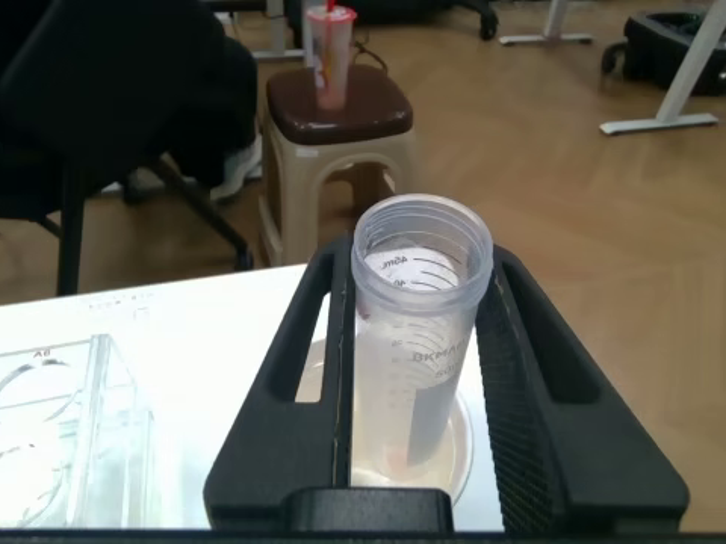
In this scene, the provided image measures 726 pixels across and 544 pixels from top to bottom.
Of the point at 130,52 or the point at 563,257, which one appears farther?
the point at 563,257

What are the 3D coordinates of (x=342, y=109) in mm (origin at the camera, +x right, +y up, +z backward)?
(-40, 330, -1002)

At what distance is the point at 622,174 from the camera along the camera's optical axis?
1.73 metres

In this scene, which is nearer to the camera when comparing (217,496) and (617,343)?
(217,496)

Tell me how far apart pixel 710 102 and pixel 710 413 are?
1.75 meters

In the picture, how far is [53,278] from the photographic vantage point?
1283 mm

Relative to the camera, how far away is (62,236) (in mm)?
828

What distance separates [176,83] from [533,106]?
1.66 m

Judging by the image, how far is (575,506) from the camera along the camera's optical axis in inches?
2.99

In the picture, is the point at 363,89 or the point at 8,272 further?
the point at 8,272

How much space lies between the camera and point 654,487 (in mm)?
78

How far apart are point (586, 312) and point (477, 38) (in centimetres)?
186.4

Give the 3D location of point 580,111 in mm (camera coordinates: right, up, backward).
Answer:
(924, 684, -2058)

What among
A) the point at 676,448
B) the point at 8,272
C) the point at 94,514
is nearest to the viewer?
the point at 94,514

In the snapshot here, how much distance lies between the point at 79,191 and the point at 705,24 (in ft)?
6.70

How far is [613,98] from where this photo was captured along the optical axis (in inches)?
84.80

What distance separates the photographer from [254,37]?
2.46 metres

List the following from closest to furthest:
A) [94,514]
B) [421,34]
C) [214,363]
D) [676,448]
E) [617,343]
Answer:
[94,514] → [214,363] → [676,448] → [617,343] → [421,34]

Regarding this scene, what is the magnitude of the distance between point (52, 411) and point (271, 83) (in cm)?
98.1

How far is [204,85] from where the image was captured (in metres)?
0.91

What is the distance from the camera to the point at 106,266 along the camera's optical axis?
132.9 cm

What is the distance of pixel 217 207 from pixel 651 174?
150.6 cm

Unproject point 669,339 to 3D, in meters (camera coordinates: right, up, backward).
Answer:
(0.774, -0.170, -1.209)
